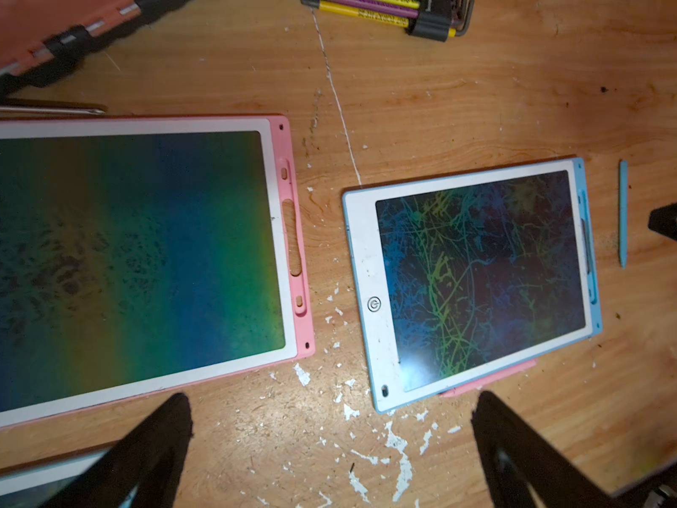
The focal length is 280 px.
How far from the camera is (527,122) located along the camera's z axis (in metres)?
0.305

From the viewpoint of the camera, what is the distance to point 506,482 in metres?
0.082

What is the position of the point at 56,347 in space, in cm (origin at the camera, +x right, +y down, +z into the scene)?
(-19.1, 5.9, 18.9)

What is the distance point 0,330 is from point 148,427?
0.645 feet

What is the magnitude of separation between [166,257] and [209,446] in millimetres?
142

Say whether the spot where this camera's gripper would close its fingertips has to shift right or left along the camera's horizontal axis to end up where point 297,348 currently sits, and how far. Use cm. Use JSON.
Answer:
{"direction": "left", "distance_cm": 3.2}

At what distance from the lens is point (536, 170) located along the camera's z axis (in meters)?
0.305

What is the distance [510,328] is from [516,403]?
0.257 ft

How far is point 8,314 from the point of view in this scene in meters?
0.181

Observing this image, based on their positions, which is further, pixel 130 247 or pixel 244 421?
pixel 244 421

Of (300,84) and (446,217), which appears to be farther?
(446,217)

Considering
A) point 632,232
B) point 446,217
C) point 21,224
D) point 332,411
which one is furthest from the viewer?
point 632,232

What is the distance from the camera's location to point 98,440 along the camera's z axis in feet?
0.662

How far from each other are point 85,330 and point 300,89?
233mm

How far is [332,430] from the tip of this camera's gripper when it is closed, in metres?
0.182

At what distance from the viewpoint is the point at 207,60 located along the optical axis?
21.4cm

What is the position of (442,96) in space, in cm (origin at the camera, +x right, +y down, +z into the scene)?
(10.0, -14.3, 27.4)

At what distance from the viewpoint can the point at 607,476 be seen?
0.350 m

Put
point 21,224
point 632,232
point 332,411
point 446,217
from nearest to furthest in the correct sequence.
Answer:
point 21,224, point 332,411, point 446,217, point 632,232

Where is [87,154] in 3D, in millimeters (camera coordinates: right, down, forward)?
(-174, -65, 191)

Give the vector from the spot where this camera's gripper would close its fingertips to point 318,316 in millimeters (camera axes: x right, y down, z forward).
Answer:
(-15, 2, 150)

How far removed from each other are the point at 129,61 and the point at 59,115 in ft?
0.193

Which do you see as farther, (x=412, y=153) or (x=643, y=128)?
(x=643, y=128)

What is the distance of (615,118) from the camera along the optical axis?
1.127 feet

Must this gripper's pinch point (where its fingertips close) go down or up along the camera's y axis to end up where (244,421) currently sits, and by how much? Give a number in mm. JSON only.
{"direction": "down", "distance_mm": 78}

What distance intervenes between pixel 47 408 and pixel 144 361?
62 millimetres

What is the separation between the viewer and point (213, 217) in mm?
216
